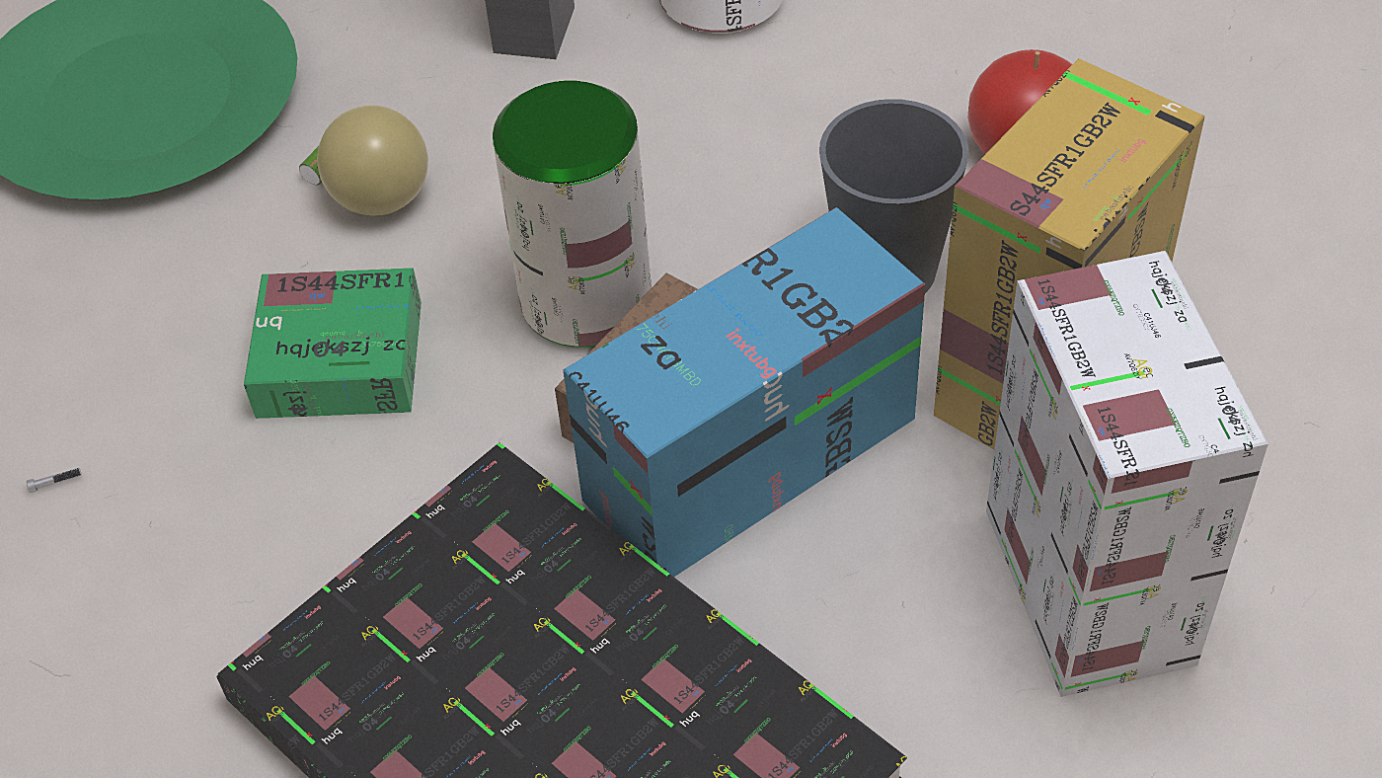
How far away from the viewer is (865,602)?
0.847m

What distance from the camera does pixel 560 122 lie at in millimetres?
870

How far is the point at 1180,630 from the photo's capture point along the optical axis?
2.596ft

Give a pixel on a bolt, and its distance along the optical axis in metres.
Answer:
(51, 479), 0.903 metres

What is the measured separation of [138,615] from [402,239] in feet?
0.808

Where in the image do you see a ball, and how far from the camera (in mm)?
(372, 160), 966 mm

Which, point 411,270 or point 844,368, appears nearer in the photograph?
point 844,368

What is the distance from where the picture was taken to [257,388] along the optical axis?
908 mm

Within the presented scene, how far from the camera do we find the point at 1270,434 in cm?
89.5

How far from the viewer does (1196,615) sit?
2.575ft

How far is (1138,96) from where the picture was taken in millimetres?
818

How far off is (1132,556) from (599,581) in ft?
0.761

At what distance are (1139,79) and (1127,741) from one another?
40.8 centimetres

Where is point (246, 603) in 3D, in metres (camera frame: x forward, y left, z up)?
(0.860, 0.199, -0.096)

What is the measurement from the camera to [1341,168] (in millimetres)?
1001

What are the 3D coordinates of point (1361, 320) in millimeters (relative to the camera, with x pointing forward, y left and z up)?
(936, -327, 33)

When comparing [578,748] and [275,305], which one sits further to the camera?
[275,305]

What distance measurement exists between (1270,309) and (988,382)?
0.174 meters

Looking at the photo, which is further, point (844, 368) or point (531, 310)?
point (531, 310)
